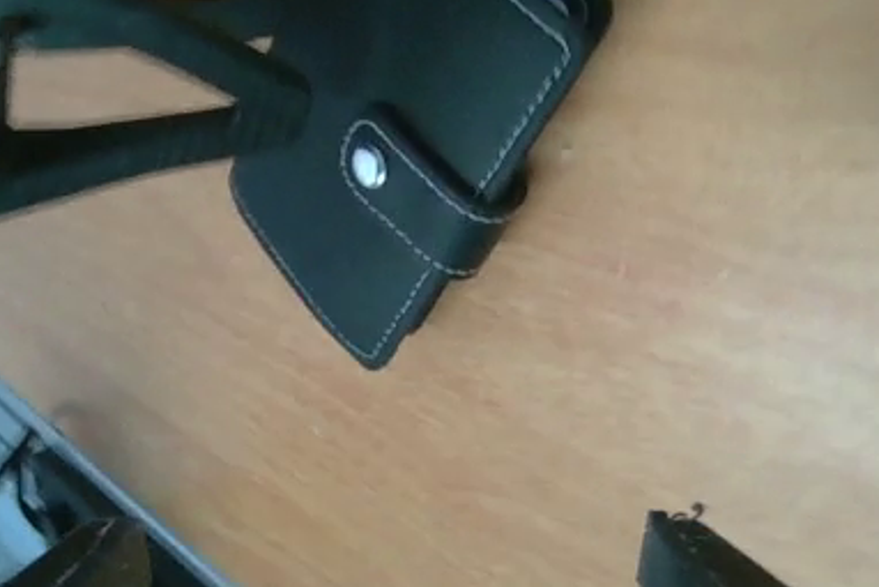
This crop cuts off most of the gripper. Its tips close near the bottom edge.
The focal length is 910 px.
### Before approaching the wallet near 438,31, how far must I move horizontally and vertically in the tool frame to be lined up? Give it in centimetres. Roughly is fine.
The in-plane displacement from the gripper axis to the wallet near 438,31 amounts to 1 centimetre to the right and 3 centimetres up.

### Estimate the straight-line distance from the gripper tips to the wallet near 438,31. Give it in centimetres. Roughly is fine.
Straight-line range from the fingertips to the wallet near 438,31: 11 centimetres.

